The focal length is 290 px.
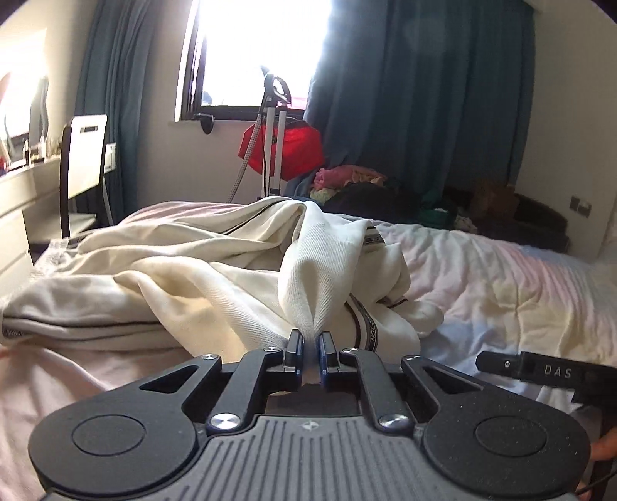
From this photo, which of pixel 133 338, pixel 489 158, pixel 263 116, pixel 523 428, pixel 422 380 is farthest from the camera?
pixel 489 158

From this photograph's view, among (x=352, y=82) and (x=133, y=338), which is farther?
(x=352, y=82)

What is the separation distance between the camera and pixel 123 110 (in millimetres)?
1342

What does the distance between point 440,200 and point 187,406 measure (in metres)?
1.511

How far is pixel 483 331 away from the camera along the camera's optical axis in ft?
1.269

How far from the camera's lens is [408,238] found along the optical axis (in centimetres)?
68.0

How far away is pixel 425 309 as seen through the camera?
1.229ft

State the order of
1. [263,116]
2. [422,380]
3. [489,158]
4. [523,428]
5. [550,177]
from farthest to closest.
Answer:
1. [489,158]
2. [550,177]
3. [263,116]
4. [422,380]
5. [523,428]

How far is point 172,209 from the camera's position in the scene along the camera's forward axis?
0.573 m

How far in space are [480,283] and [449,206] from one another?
95.5cm

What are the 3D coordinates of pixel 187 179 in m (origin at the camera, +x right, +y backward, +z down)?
(-0.795, -1.661, -0.561)

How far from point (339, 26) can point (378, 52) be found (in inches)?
11.17

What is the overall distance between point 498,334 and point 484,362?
0.438 feet

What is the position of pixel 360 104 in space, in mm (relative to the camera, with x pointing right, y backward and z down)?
(281, -1456, -934)

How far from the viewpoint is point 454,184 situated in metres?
1.709

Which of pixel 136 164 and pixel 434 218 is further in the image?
pixel 136 164

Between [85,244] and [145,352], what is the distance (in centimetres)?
32.3

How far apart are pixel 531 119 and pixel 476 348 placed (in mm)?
2157

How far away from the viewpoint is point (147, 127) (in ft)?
4.892

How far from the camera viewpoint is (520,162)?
5.347 ft

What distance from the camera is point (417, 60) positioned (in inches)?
53.02

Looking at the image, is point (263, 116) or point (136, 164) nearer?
point (263, 116)

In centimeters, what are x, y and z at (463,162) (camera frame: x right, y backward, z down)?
(101.1, -164.5, -69.5)
